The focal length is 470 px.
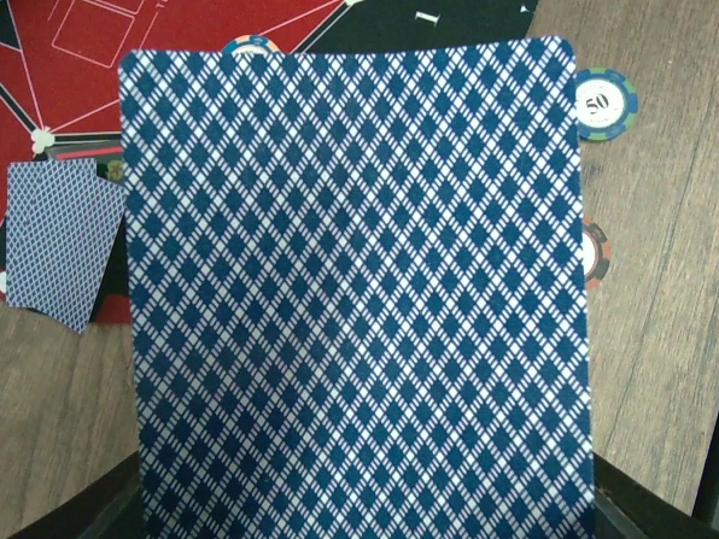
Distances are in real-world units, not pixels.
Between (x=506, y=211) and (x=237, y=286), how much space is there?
0.04 meters

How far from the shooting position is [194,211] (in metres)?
0.06

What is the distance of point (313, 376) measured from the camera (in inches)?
2.48

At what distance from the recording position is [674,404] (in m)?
0.23

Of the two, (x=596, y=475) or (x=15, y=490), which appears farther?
(x=15, y=490)

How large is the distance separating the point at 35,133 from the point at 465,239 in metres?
0.32

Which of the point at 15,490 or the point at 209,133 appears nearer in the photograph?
the point at 209,133

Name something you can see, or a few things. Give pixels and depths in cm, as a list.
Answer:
- blue diamond-backed playing card (356, 303): 6.3 cm

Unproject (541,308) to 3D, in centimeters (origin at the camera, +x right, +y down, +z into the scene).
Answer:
(2.4, 0.5, 6.2)

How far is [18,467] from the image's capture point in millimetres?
266

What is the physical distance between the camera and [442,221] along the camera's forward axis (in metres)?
0.06

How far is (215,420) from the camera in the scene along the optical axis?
63 mm

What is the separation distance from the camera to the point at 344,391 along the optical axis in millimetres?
63

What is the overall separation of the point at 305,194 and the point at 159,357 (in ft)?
0.10

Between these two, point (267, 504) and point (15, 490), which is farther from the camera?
point (15, 490)

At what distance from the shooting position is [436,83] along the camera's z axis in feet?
0.21

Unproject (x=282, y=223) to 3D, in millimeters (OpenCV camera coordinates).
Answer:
(-10, -6, 64)
